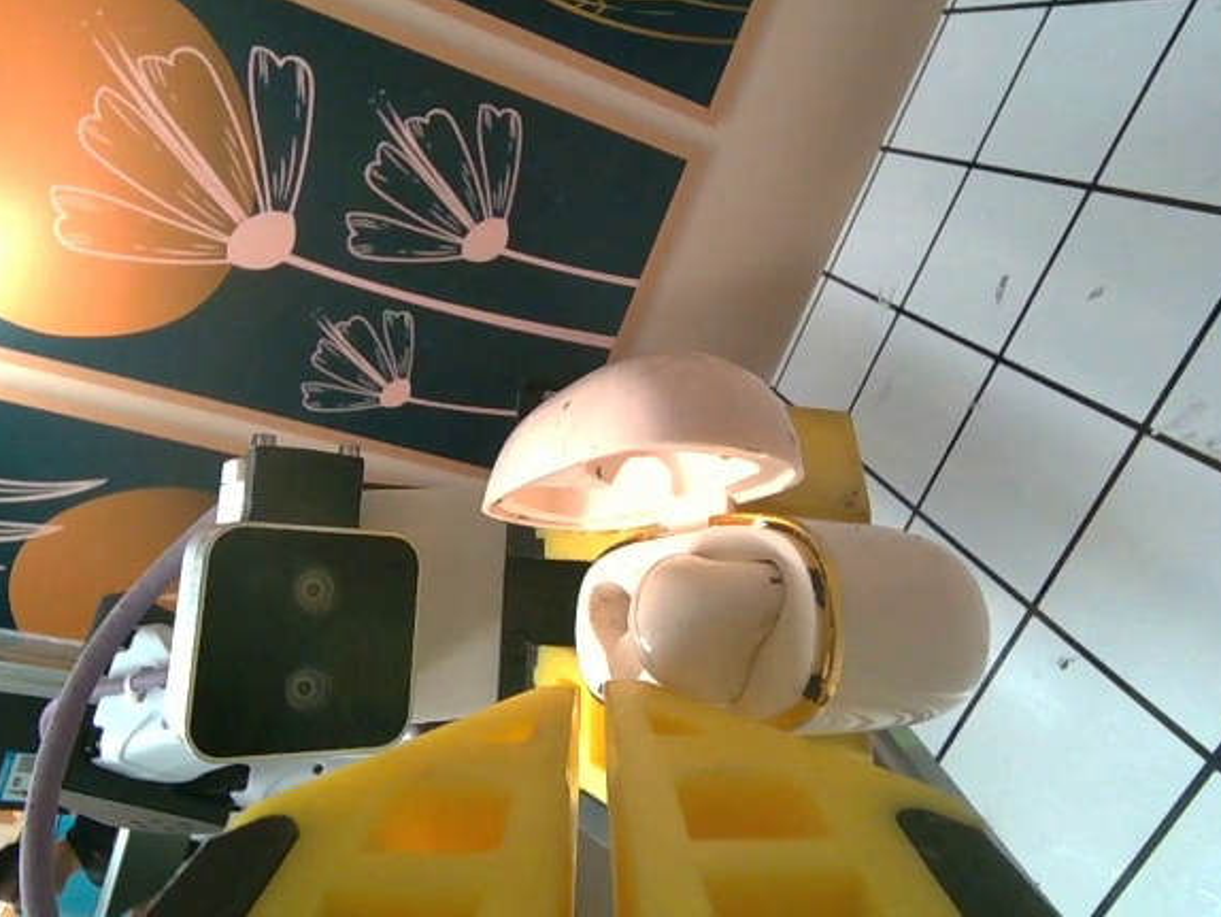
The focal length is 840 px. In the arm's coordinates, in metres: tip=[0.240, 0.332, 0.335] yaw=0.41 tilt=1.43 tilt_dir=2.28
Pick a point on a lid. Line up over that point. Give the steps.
Lid: pixel (637, 430)
Where the gripper would land: right of the picture
Gap right in the picture ≈ 0.030 m, after correcting for the viewing angle (in raw pixels, the point is left of the landing spot)
Gap up in the picture ≈ 0.015 m
Picture right, in the arm's axes = (cos(yaw), sin(yaw)) = (cos(0.41), sin(0.41)) = (0.917, 0.399)
Picture up, in the arm's axes = (-sin(yaw), cos(yaw)) = (-0.399, 0.917)
Move = gap right · picture right + gap up · picture up = 0.030 · (0.917, 0.399) + 0.015 · (-0.399, 0.917) = (0.022, 0.026) m
New position = tip + move = (0.240, 0.332) + (0.022, 0.026) = (0.262, 0.358) m
Length of the move = √(0.022² + 0.026²) = 0.034 m
Lined up before moving (within 0.02 m)? 0.034 ≥ 0.02, so no
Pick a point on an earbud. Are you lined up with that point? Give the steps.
Earbud: pixel (690, 622)
Where the gripper would land: right of the picture
Gap right in the picture ≈ 0.015 m, after correcting for the viewing angle (in raw pixels, the point is left of the landing spot)
Gap up in the picture ≈ 0.005 m
Picture right, in the arm's axes = (cos(yaw), sin(yaw)) = (cos(0.41), sin(0.41)) = (0.917, 0.399)
Picture up, in the arm's axes = (-sin(yaw), cos(yaw)) = (-0.399, 0.917)
Move = gap right · picture right + gap up · picture up = 0.015 · (0.917, 0.399) + 0.005 · (-0.399, 0.917) = (0.012, 0.011) m
New position = tip + move = (0.240, 0.332) + (0.012, 0.011) = (0.252, 0.343) m
Length of the move = √(0.012² + 0.011²) = 0.016 m
Lined up (within 0.02 m)? 0.016 < 0.02, so yes
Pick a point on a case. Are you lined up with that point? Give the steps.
Case: pixel (892, 630)
Where the gripper would land: right of the picture
Gap right in the picture ≈ 0.027 m, after correcting for the viewing angle (in raw pixels, the point is left of the landing spot)
Gap up in the picture ≈ 0.001 m
Picture right, in the arm's axes = (cos(yaw), sin(yaw)) = (cos(0.41), sin(0.41)) = (0.917, 0.399)
Picture up, in the arm's axes = (-sin(yaw), cos(yaw)) = (-0.399, 0.917)
Move = gap right · picture right + gap up · picture up = 0.027 · (0.917, 0.399) + 0.001 · (-0.399, 0.917) = (0.024, 0.012) m
New position = tip + move = (0.240, 0.332) + (0.024, 0.012) = (0.264, 0.344) m
Length of the move = √(0.024² + 0.012²) = 0.027 m
Lined up (within 0.02 m)? 0.027 ≥ 0.02, so no
